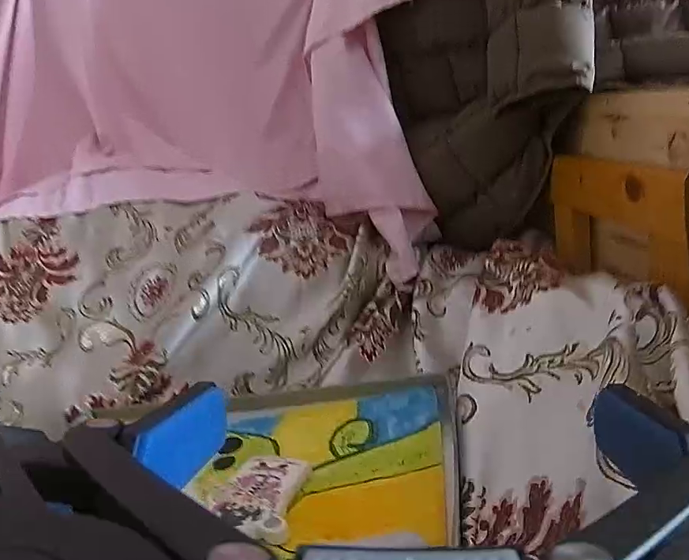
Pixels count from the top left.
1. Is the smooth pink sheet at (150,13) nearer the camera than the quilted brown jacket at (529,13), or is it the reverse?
The quilted brown jacket
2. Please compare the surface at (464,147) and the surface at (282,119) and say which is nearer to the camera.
The surface at (464,147)
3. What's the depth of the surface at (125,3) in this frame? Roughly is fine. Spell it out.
Thirty-six inches
